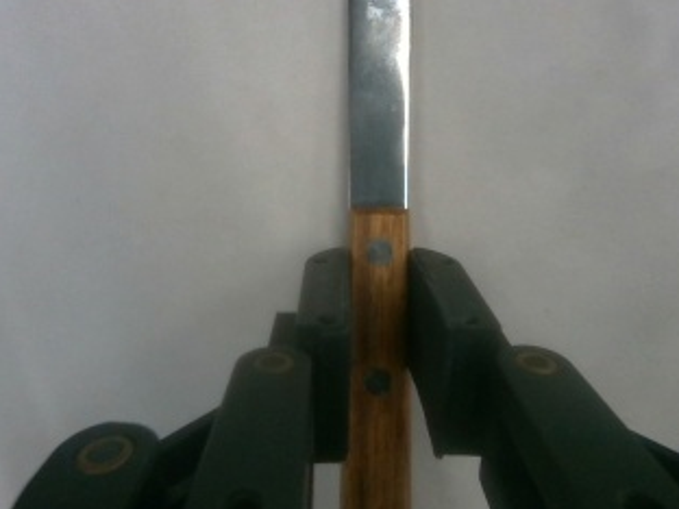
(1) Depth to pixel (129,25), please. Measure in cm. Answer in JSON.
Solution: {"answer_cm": 11.1}
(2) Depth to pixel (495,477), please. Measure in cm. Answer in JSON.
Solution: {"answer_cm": 6.8}
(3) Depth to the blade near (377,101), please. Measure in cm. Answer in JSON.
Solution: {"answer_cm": 9.4}
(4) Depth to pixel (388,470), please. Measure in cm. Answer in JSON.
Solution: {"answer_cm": 8.6}
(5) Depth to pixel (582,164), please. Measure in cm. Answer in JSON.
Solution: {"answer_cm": 11.7}
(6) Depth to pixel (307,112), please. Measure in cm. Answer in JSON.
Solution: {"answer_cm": 11.3}
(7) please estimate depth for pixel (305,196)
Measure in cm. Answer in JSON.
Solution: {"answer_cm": 11.3}
